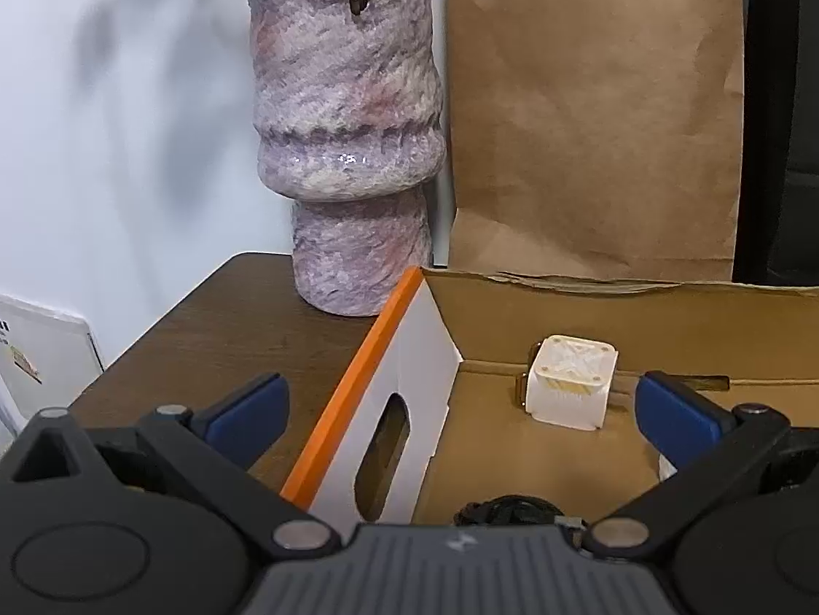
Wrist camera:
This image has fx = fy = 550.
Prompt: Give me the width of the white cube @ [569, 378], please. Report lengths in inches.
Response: 1.7 inches

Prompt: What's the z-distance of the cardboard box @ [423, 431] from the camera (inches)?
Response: 10.0 inches

